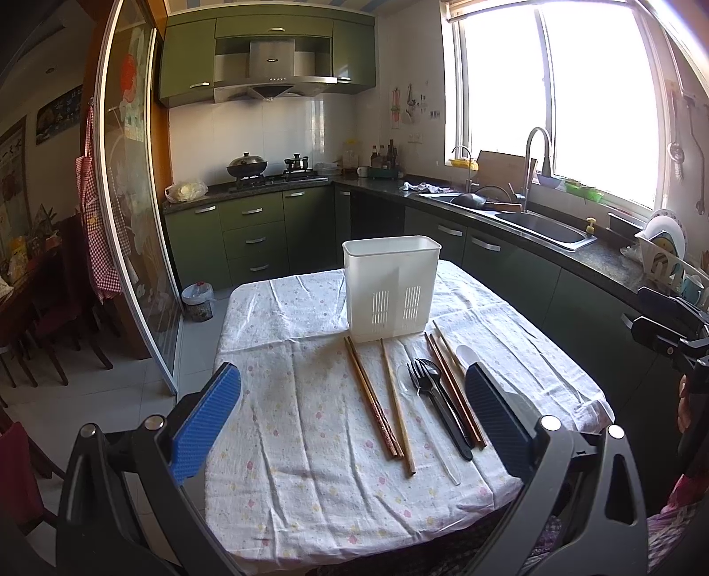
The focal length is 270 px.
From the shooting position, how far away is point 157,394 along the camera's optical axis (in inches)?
43.27

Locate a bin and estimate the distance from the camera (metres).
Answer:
(198, 301), 1.654 metres

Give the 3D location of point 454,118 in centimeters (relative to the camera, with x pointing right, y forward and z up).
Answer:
(69.6, 149.1, 116.2)

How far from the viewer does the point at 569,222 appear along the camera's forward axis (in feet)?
3.063

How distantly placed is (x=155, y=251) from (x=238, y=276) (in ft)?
2.355

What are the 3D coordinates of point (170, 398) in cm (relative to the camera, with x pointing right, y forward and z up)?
(-93.1, 109.0, -55.6)

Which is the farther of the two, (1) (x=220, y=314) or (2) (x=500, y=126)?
(1) (x=220, y=314)

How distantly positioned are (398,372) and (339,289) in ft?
0.913

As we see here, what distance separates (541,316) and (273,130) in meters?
2.376

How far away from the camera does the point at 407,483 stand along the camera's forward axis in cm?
23.4

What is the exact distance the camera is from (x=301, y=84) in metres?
1.641

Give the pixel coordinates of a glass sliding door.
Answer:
(129, 200)

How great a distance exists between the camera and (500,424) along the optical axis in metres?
0.076

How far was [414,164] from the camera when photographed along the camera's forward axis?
1.885m

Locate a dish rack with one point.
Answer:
(665, 253)

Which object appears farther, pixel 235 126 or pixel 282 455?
pixel 235 126

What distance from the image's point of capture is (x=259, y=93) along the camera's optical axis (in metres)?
1.639

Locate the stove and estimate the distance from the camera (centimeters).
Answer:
(266, 180), 193.2 centimeters

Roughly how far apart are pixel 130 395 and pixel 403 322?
5.033 ft

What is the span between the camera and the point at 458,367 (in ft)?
1.257

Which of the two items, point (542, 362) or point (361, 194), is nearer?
point (542, 362)

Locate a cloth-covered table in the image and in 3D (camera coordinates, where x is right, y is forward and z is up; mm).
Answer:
(310,465), at (-46, 256, -195)

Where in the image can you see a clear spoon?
[406, 381]
